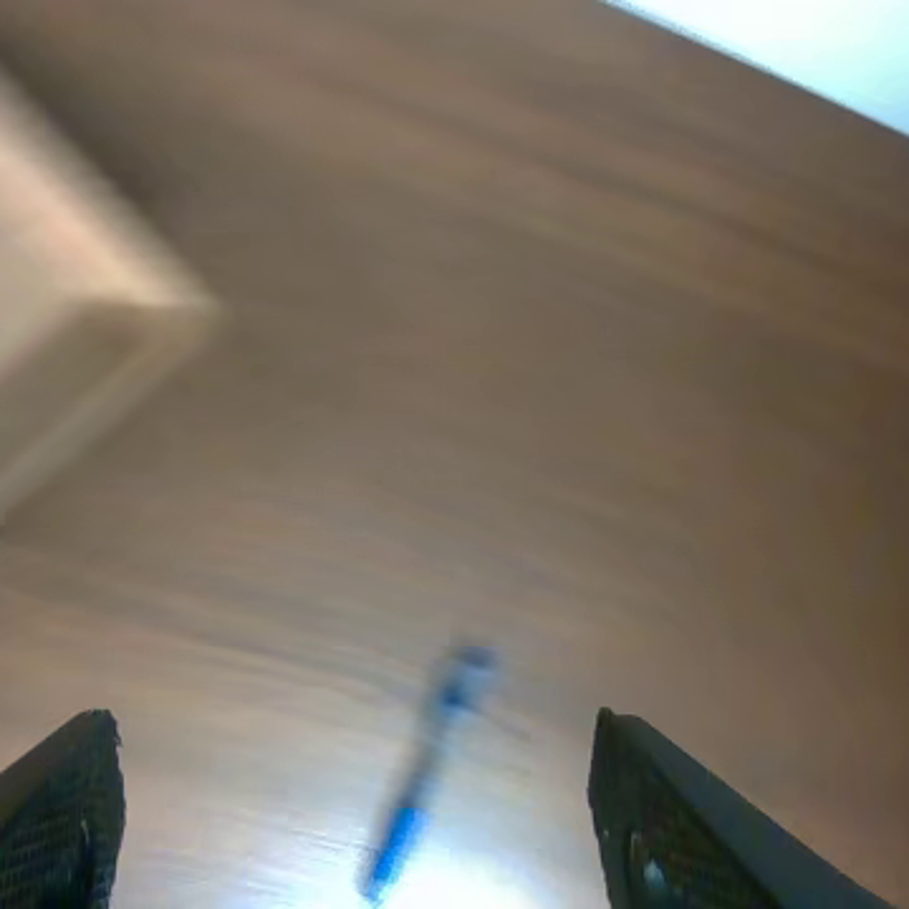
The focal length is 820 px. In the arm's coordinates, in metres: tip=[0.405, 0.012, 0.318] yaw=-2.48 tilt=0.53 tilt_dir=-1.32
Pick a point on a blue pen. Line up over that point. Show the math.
Blue pen: pixel (473, 665)
Spot straight below the gripper: (214, 554)
Error right in the picture ≈ 0.139 m
Error up in the picture ≈ -0.060 m
Picture right, in the arm's axes = (cos(yaw), sin(yaw)) = (cos(-2.48), sin(-2.48)) = (-0.789, -0.614)
Picture up, in the arm's axes = (-sin(yaw), cos(yaw)) = (0.614, -0.789)
Move = error right · picture right + error up · picture up = 0.139 · (-0.789, -0.614) + (-0.060) · (0.614, -0.789) = (-0.147, -0.038) m
New position = tip + move = (0.405, 0.012) + (-0.147, -0.038) = (0.258, -0.026) m
Distance to move = √((-0.147)² + (-0.038)²) = 0.152 m
Already lined up (within 0.02 m)? 0.152 ≥ 0.02, so no
